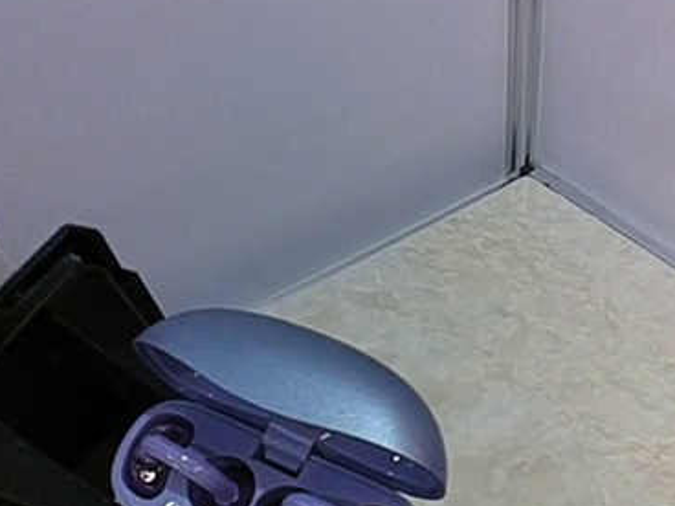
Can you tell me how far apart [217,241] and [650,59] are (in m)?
0.51

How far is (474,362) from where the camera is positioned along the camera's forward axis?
592mm

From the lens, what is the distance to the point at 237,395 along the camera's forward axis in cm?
9.7

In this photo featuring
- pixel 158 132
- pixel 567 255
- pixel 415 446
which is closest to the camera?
pixel 415 446

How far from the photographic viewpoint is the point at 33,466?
4.90 inches

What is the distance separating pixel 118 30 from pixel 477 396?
46.0cm

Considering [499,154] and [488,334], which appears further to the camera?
[499,154]

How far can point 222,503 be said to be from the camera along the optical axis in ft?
0.35

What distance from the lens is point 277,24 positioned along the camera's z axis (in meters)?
0.58

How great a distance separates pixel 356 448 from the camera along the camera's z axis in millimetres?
96

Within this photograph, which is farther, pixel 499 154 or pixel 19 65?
pixel 499 154

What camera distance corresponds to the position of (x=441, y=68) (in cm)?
71.3

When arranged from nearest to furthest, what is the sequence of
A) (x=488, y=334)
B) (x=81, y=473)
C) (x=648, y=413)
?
(x=81, y=473), (x=648, y=413), (x=488, y=334)

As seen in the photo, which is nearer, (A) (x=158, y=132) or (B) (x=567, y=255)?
(A) (x=158, y=132)

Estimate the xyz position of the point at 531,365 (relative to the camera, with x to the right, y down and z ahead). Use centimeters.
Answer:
(18.5, 11.0, 57.7)

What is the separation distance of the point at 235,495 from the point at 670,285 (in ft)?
2.12

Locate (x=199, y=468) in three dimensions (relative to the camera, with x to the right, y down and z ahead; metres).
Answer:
(-0.025, 0.038, 0.105)

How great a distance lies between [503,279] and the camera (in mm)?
674

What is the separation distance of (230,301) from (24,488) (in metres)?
0.59

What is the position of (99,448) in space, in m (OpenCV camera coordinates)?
(-0.073, 0.059, 0.176)

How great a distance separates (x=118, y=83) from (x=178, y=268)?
213 mm

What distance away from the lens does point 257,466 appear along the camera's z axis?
10.6cm
